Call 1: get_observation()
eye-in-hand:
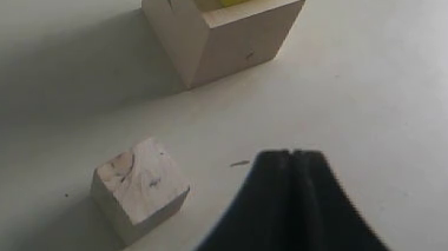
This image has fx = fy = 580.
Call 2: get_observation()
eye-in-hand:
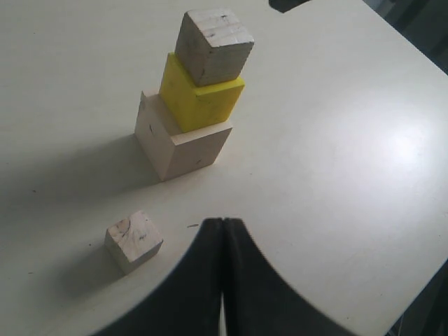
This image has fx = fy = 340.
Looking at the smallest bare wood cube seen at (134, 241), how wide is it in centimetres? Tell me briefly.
5.0 cm wide.
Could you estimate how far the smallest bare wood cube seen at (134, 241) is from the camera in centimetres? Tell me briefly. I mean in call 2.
Around 32.8 cm.
